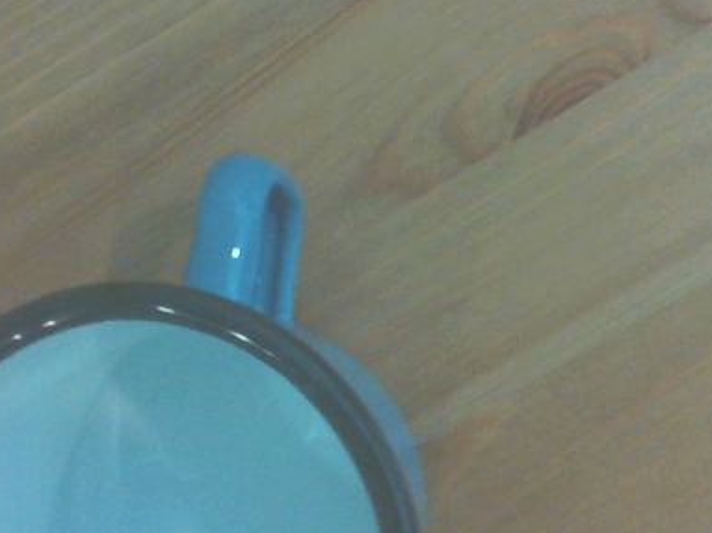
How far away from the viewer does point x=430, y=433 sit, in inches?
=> Point x=430, y=433 is at a depth of 9.7 inches.
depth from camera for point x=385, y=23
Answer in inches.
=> The range from the camera to point x=385, y=23 is 10.0 inches.
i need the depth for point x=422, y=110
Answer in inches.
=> Looking through the camera, point x=422, y=110 is about 9.9 inches away.
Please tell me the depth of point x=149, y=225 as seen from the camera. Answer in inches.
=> Point x=149, y=225 is at a depth of 10.2 inches.
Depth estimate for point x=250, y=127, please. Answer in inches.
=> The camera is separated from point x=250, y=127 by 10.1 inches.
